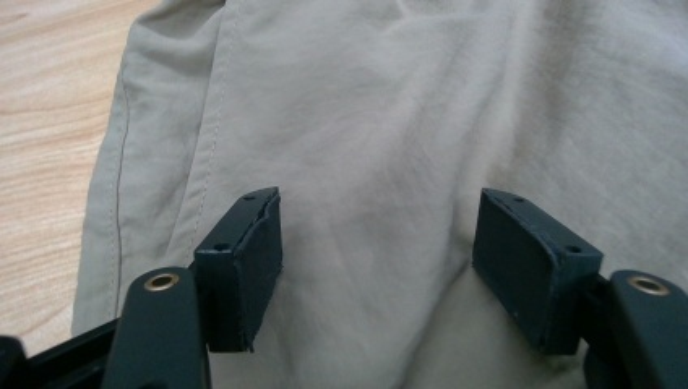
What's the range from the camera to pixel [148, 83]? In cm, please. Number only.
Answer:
13.5
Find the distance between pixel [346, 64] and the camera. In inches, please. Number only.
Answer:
5.3
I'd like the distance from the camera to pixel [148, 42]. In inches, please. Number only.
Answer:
5.8
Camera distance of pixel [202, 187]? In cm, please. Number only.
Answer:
10.4
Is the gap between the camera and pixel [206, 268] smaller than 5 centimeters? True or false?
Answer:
false
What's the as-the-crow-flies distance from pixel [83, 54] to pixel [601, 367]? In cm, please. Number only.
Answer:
20.7
